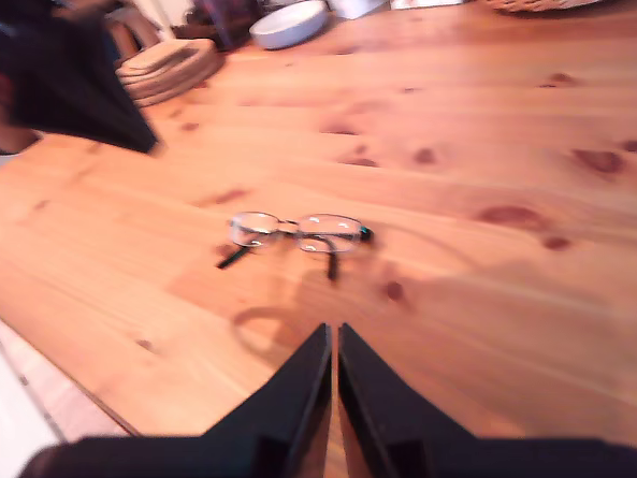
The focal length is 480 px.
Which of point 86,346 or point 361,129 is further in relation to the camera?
point 361,129

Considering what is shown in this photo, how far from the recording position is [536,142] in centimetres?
37.9

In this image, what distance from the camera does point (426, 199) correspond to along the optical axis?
37.0cm

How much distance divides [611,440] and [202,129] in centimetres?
55.9

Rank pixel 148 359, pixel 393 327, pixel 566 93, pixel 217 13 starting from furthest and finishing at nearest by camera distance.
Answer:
pixel 217 13, pixel 566 93, pixel 148 359, pixel 393 327

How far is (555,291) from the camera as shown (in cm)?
27.0

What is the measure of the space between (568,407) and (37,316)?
41.0cm

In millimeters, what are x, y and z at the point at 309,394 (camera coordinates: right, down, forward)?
(-2, 29, 92)

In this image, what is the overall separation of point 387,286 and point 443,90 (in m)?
0.268

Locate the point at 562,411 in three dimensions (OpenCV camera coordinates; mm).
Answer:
(111, 79, 221)

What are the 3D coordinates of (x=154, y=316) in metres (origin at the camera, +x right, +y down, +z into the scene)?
(-0.124, 0.059, 0.372)

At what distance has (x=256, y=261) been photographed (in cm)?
38.2

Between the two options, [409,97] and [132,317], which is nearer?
[132,317]

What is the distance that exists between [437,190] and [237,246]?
16.8 centimetres

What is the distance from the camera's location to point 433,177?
38.8 cm

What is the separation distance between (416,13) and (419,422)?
72.7cm

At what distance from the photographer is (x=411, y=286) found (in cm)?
30.8

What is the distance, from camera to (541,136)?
15.01 inches

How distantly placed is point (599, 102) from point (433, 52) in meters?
0.235

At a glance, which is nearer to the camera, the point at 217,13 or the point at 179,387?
the point at 179,387

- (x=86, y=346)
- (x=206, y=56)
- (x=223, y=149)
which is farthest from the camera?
(x=206, y=56)

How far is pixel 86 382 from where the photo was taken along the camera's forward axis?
34.1 centimetres

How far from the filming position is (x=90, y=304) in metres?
0.412
